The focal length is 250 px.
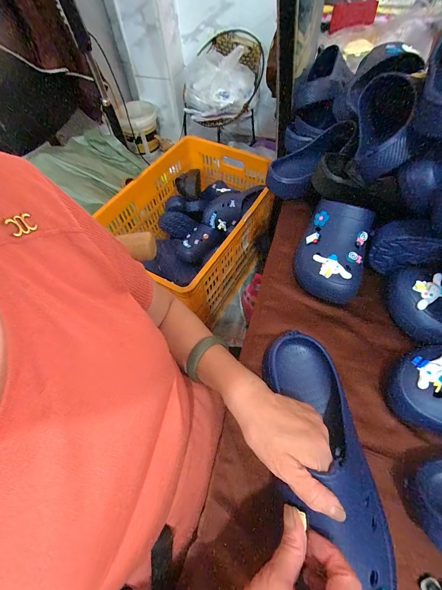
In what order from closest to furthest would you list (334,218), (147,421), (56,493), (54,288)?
1. (56,493)
2. (54,288)
3. (147,421)
4. (334,218)

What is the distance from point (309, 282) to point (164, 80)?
168.9 centimetres

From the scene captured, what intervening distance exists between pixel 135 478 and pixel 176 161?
110.6 cm

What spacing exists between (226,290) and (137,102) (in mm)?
1409

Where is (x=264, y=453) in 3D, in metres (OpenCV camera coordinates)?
(0.040, 0.143, 0.230)

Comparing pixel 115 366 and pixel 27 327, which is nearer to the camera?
pixel 27 327

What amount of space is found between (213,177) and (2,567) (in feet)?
4.008

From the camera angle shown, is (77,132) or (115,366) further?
(77,132)

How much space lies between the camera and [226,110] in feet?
4.372

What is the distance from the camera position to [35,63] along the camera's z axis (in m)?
1.009

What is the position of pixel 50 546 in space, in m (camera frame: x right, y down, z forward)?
(-0.106, 0.155, 0.157)

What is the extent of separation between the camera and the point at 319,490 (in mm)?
210

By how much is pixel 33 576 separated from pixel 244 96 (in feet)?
5.961

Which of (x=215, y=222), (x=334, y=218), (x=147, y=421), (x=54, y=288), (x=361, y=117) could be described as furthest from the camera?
(x=215, y=222)

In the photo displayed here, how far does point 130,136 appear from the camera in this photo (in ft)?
4.704

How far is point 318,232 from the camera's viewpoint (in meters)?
0.427

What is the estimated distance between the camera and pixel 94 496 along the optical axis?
0.177 m

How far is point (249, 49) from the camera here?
1.279 metres

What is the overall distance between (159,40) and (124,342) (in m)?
1.781

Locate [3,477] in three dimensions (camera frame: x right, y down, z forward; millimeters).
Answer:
(-131, 110, 153)

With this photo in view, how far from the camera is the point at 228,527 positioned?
27.8cm

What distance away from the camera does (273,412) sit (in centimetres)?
24.8

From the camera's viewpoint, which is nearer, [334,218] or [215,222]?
[334,218]
